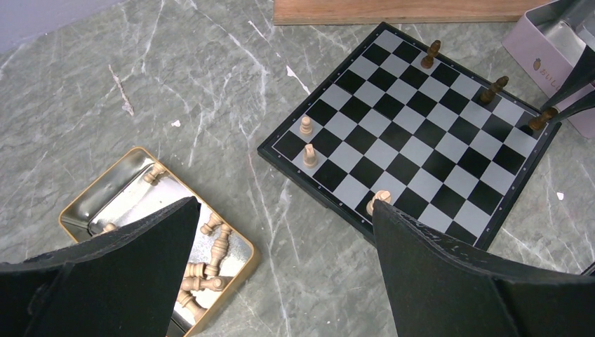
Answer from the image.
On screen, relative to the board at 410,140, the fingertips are lower.
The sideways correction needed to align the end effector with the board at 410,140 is 0.148 meters to the right.
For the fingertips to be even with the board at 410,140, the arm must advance 0.193 meters.
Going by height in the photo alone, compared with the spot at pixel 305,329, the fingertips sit higher.
